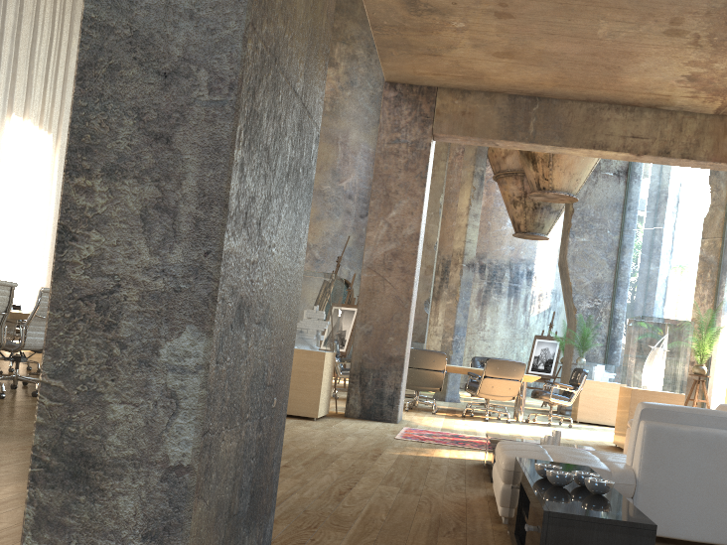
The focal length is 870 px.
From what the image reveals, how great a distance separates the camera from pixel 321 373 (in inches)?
356

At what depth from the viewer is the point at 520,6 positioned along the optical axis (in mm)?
7604

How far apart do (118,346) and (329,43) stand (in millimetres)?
1642

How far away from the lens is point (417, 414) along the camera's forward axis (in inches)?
460

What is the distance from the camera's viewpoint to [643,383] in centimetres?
3033

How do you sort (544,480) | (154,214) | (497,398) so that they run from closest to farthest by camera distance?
(154,214) → (544,480) → (497,398)

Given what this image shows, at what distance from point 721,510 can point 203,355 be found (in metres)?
3.16

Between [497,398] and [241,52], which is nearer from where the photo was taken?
[241,52]

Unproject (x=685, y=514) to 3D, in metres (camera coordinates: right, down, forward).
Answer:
(1.64, 1.23, 4.28)

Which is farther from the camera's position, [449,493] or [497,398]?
[497,398]

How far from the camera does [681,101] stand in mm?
9462

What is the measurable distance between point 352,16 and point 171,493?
2359cm

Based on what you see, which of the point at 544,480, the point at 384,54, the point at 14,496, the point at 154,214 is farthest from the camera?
the point at 384,54

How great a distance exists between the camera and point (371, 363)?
991cm

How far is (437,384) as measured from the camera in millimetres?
12012

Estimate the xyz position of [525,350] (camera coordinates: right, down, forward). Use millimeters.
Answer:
(4373, 2111, 23248)

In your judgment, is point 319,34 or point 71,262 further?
point 319,34

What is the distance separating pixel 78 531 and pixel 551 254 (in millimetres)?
22272

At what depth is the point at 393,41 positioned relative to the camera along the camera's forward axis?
886 centimetres

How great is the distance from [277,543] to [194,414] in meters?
1.41

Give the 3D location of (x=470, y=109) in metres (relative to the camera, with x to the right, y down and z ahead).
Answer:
(1.21, -1.83, 10.06)

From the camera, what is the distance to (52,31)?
18656 millimetres
